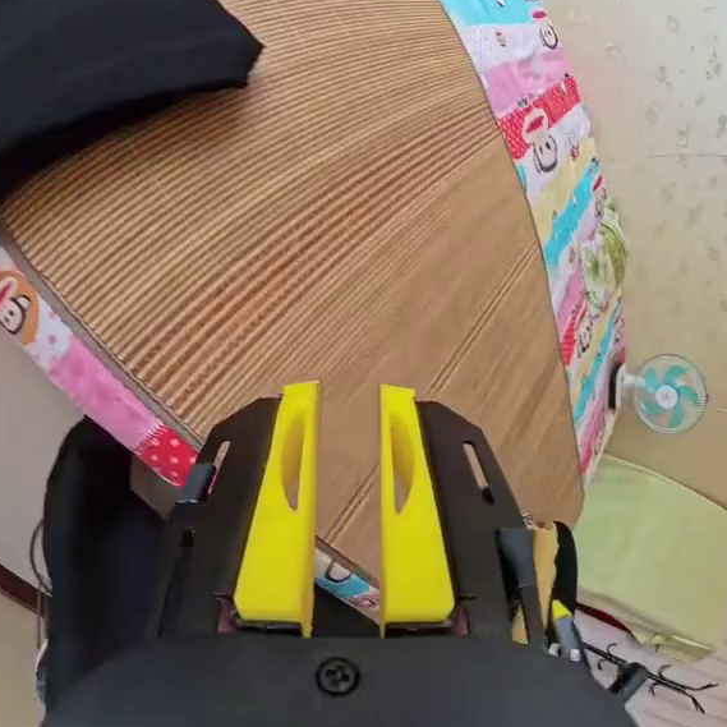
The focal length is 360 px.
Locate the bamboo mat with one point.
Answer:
(311, 192)

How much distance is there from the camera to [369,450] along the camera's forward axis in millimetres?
488

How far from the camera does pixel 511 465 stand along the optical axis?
2.708 feet

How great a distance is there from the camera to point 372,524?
50.1cm

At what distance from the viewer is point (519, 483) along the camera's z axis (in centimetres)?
87.0

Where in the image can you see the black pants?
(42, 58)
